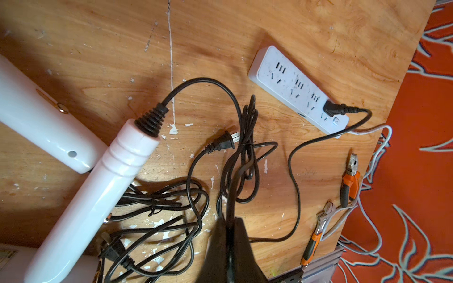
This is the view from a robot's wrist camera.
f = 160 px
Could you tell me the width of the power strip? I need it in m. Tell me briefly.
Best guess: 0.050 metres.
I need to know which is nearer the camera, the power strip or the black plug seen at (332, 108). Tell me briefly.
The power strip is closer to the camera.
